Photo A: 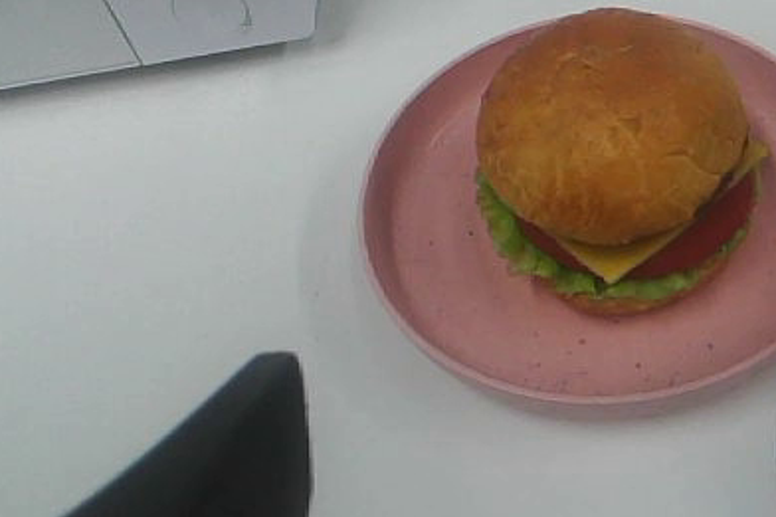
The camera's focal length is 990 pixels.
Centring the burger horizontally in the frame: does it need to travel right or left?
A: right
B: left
B
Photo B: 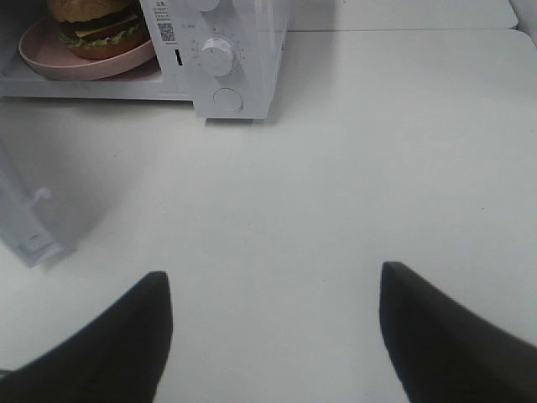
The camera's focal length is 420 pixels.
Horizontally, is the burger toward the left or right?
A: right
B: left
B
